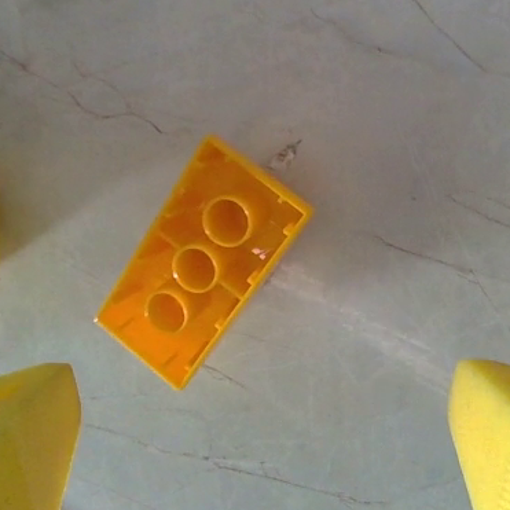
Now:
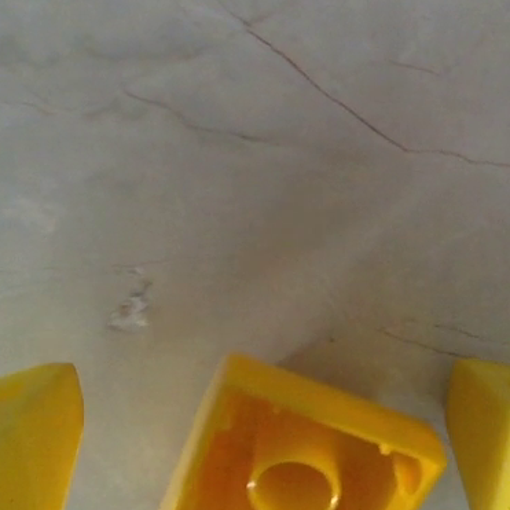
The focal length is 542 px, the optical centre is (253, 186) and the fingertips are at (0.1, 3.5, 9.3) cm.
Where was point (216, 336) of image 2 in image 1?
[335, 183]
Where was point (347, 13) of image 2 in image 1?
out of view
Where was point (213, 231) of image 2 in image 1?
[348, 109]
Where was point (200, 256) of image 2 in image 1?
[336, 125]
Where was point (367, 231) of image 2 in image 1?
[449, 122]
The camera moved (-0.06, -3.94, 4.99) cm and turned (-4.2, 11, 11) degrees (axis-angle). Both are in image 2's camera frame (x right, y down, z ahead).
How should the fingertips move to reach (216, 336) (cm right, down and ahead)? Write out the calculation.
In image 1: (335, 183)
Lens distortion: small
Without the rotation = (335, 183) rotated by (4.2, -11, -11) degrees = (225, 138)
Shift in y = 138 − 336 = -198 px
Pixels from centre = 138 − 186 = -48 px
Depth = (focal length × move down − pixels from centre × move ahead) / shift = (542 × (-3.94) − (-48) × 4.99) / (-198) = (-2135.48 − (-239.52)) / (-198) = -1895.96 / (-198) = 9.6 cm
Right of the camera = (x − centre x) × depth / focal length = (216 − 253) × 9.6 / 542 = -0.7 cm
Down from the camera = (y − centre y) × depth / focal length = (336 − 186) × 9.6 / 542 = 2.7 cm
Offset = (right, down, depth) − fingertips = (-0.7, 2.7, 9.6) − (0.1, 3.5, 9.3) = (-0.8, -0.8, 0.3) cm
Between the fingers? maybe
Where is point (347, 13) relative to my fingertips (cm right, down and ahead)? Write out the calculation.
In image 1: out of view, so can't triangulate
Depth by eye ≈ 7.8 cm
Right of the camera = (x − centre x) × depth / focal length = (347 − 253) × 7.8 / 542 = 1.4 cm
Down from the camera = (y − centre y) × depth / focal length = (13 − 186) × 7.8 / 542 = -2.5 cm
Offset = (right, down, depth) − fingertips = (1.4, -2.5, 7.8) − (0.1, 3.5, 9.3) = (1.3, -6.0, -1.5) cm
Between the fingers? no
